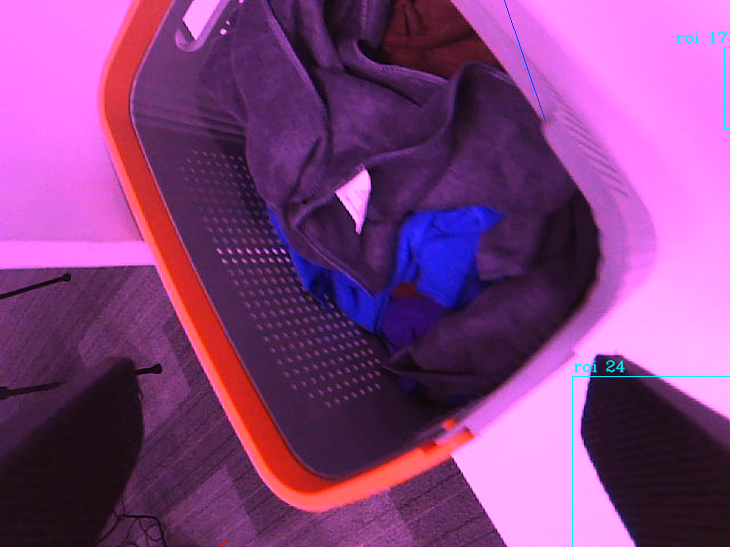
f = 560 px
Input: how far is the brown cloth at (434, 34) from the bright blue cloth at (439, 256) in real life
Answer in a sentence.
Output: Measured in 3D, the distance from the bright blue cloth at (439, 256) to the brown cloth at (434, 34) is 0.179 m.
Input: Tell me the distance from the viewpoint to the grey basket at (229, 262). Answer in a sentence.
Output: The grey basket at (229, 262) is at a depth of 0.449 m.
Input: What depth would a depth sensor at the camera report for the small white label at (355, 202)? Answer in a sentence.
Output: Along the camera's viewing axis, the small white label at (355, 202) is 0.371 m out.
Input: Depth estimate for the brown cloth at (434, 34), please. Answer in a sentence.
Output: Looking through the camera, the brown cloth at (434, 34) is about 0.447 m away.
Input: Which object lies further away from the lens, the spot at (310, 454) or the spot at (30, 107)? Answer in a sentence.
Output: Of the spot at (310, 454) and the spot at (30, 107), the one sitting further away is the spot at (30, 107).
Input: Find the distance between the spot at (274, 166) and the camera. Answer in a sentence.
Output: Relative to the camera, the spot at (274, 166) sits at a depth of 0.445 m.
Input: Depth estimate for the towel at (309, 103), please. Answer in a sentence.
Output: The z-distance from the camera to the towel at (309, 103) is 0.437 m.
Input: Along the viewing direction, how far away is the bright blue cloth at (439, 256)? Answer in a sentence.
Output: The camera is separated from the bright blue cloth at (439, 256) by 0.412 m.
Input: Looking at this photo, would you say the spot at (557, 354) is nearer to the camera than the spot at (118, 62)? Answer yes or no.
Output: Yes.
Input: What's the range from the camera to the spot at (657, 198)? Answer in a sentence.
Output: Measured from the camera, the spot at (657, 198) is 0.390 m away.
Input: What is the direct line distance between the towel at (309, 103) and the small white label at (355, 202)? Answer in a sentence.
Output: The distance separating the towel at (309, 103) and the small white label at (355, 202) is roughly 0.111 m.
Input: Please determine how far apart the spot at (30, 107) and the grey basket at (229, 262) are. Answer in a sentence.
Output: The 3D distance between the spot at (30, 107) and the grey basket at (229, 262) comes to 0.204 m.
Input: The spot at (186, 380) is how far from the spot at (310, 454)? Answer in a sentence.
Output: The vector from the spot at (310, 454) to the spot at (186, 380) has a length of 1.594 m.
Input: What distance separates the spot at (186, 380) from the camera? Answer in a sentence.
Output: The spot at (186, 380) lies at roughly 1.840 m from the camera.
